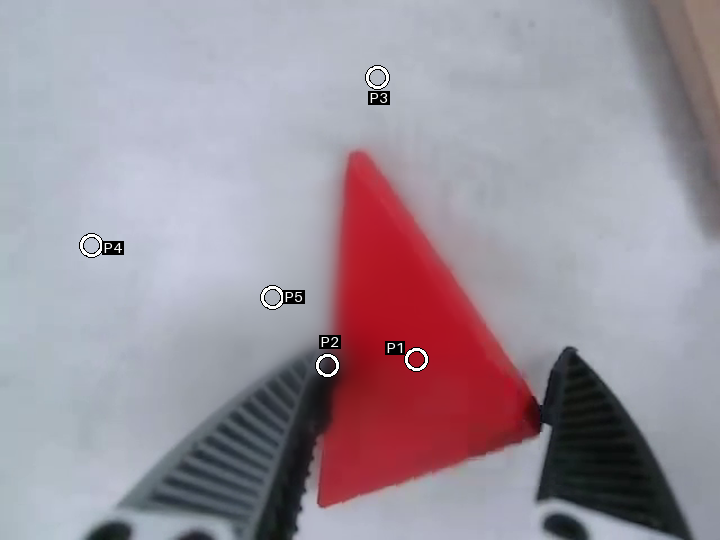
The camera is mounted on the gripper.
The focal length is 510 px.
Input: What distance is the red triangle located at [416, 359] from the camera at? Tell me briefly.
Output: 4.5 inches.
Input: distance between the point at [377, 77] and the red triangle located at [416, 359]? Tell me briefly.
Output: 2.4 inches or so.
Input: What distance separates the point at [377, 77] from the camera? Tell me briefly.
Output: Maybe 4.0 inches.
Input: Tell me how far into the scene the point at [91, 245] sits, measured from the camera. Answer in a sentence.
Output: It's roughly 4.6 inches from the lens.
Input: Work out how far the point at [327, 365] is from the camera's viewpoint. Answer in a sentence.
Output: Its depth is about 4.5 inches.
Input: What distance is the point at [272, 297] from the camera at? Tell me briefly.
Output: 4.8 inches or so.
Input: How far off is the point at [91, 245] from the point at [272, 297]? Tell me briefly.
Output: 1.7 inches
